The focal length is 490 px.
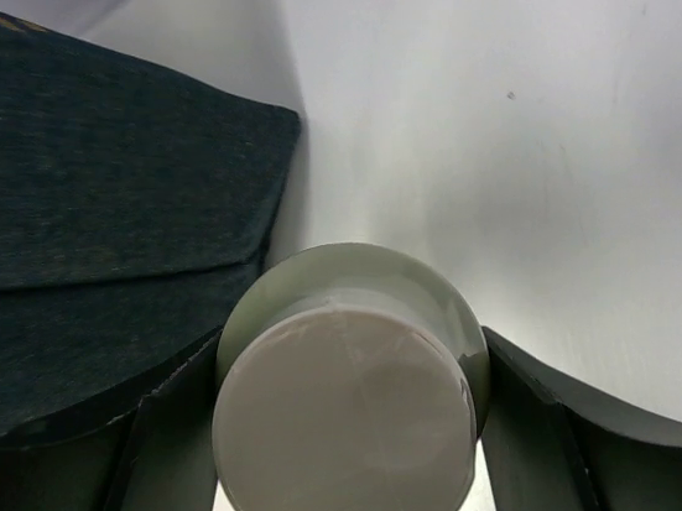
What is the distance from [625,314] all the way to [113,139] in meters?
0.252

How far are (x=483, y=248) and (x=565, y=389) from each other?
7.59 inches

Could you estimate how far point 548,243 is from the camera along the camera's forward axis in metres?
0.256

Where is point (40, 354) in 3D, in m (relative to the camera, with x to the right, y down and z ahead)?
(-0.129, 0.043, 0.209)

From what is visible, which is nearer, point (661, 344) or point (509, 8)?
point (661, 344)

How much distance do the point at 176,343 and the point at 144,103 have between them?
0.120 metres

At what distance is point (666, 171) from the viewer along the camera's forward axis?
0.228m

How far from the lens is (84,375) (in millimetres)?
225

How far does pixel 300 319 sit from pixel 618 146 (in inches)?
8.73

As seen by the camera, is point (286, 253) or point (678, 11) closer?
point (678, 11)

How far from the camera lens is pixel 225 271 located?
0.262 m

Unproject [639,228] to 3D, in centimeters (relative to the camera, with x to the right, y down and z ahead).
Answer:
(14.7, -1.3, 23.3)

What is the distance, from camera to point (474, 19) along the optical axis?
281 millimetres

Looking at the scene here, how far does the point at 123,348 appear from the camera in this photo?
0.235 m

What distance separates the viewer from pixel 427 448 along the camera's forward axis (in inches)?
3.37

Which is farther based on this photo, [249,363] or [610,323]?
[610,323]

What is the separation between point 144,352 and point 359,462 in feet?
0.618

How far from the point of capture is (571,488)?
7.4 centimetres

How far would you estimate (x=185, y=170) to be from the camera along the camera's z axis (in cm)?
23.6

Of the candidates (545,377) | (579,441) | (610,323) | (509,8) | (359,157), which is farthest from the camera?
(359,157)

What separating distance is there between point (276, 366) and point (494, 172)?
0.221 metres

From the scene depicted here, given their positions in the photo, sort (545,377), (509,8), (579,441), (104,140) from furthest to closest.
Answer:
1. (509,8)
2. (104,140)
3. (545,377)
4. (579,441)

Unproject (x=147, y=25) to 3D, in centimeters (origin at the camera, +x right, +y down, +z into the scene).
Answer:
(-17.3, -20.6, 44.5)
